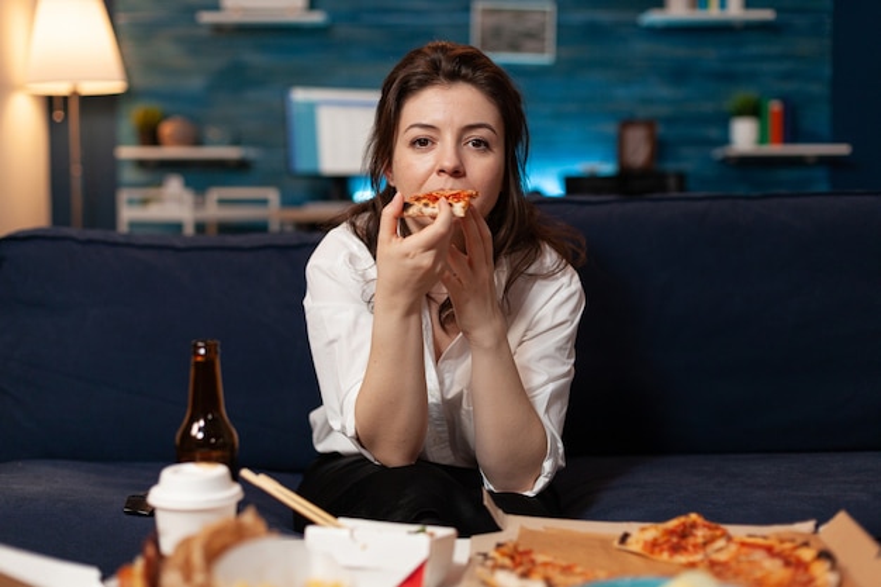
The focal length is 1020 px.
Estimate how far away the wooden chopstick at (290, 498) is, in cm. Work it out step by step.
Edge pixels: (243, 468), (338, 527)
Actual size ≈ 10.4 cm
Apparent size = sqrt((338 - 243)^2 + (527 - 468)^2) = 112 px
Depth = focal length * actual size / apparent size = 1020 * 10.4 / 112 = 94.7 cm
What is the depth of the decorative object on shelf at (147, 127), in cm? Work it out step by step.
Edge pixels: (147, 105), (147, 145)
Actual size ≈ 22.7 cm
Apparent size = 145 - 105 = 40 px
Depth = focal length * actual size / apparent size = 1020 * 22.7 / 40 = 578.9 cm
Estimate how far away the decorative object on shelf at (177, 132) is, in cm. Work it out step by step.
Edge pixels: (157, 131), (197, 131)
Actual size ≈ 22.8 cm
Apparent size = 197 - 157 = 40 px
Depth = focal length * actual size / apparent size = 1020 * 22.8 / 40 = 581.4 cm
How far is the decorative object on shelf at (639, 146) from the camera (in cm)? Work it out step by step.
Edge pixels: (638, 119), (638, 172)
Actual size ≈ 30.3 cm
Apparent size = 172 - 119 = 53 px
Depth = focal length * actual size / apparent size = 1020 * 30.3 / 53 = 583.1 cm
